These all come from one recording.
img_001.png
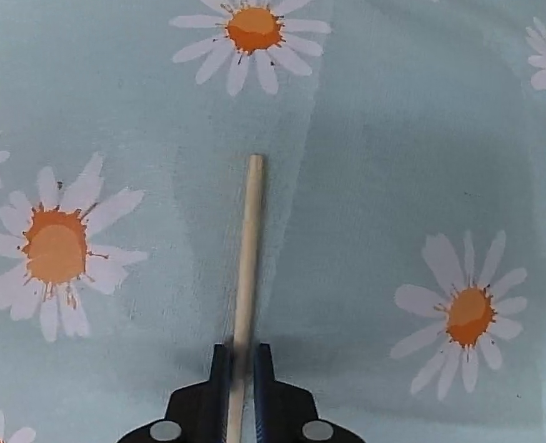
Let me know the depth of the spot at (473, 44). 0.12 m
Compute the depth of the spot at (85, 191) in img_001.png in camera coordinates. 0.10 m
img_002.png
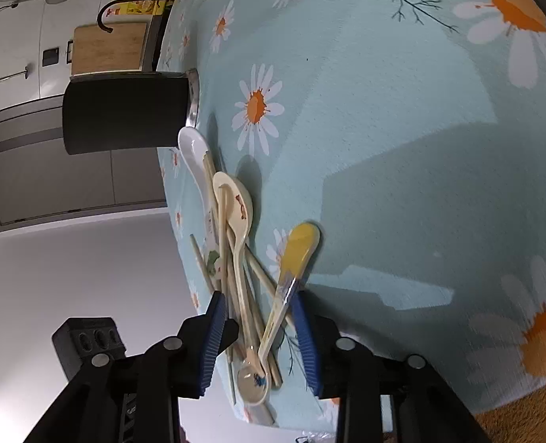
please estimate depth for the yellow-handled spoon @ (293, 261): 0.13 m
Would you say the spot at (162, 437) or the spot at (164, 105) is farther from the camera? The spot at (164, 105)
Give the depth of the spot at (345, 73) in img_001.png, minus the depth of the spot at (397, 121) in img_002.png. 0.04 m
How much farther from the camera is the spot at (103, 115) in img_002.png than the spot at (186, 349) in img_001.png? 0.10 m
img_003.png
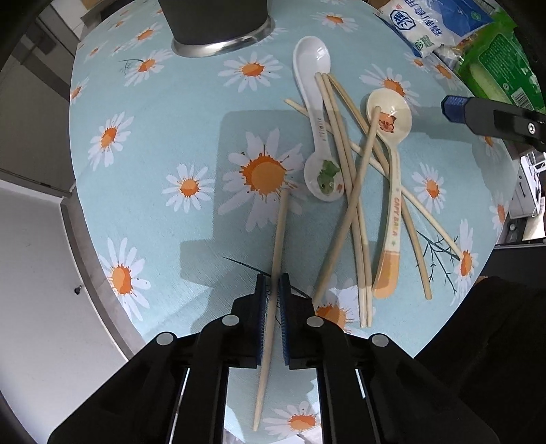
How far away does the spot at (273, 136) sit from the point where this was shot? 0.14 m
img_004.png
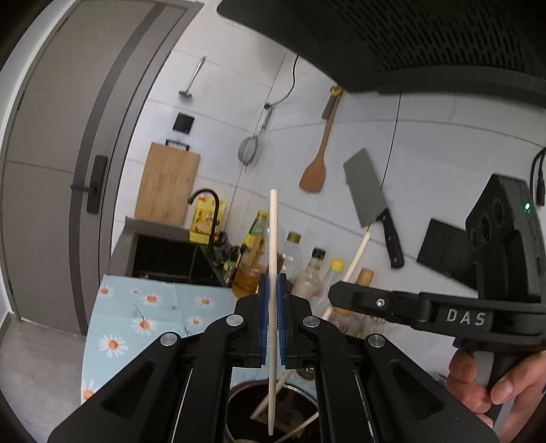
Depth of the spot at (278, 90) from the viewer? 0.93 m
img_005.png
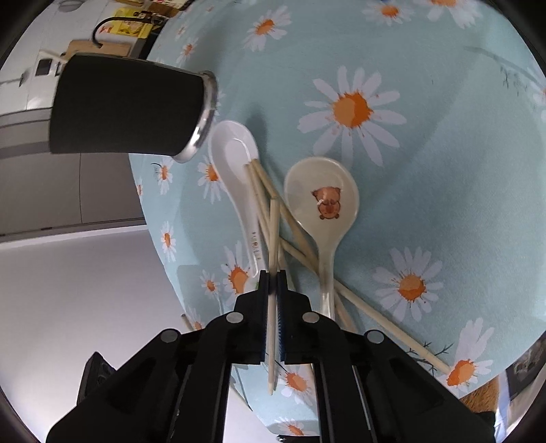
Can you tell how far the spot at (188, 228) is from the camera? 0.23 m
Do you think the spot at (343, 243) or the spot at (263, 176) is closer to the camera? The spot at (343, 243)
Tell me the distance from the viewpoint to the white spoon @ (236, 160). 0.15 m
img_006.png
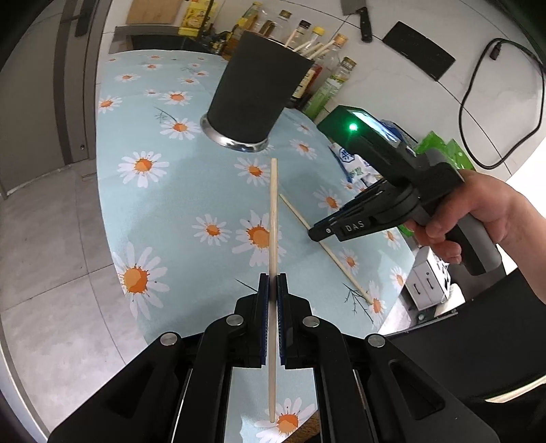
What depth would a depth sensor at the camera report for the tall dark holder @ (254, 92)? 0.22 m
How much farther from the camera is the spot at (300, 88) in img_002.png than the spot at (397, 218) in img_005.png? 0.02 m
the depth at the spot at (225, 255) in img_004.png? 0.86 m
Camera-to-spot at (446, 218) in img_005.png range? 0.07 m
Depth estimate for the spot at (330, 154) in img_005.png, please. 0.11 m
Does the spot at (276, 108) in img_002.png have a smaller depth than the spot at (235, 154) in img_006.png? Yes
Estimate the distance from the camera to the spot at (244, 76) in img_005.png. 0.15 m
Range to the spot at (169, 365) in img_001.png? 0.10 m
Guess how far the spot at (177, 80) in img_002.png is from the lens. 0.25 m
